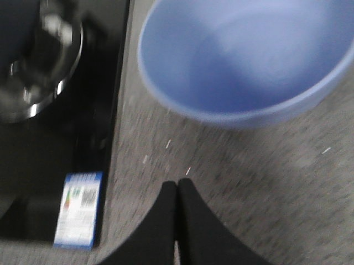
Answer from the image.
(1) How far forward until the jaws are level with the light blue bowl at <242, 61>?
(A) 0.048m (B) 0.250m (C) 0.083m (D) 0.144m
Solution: (D) 0.144m
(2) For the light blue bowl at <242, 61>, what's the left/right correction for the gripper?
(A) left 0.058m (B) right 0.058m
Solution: (B) right 0.058m
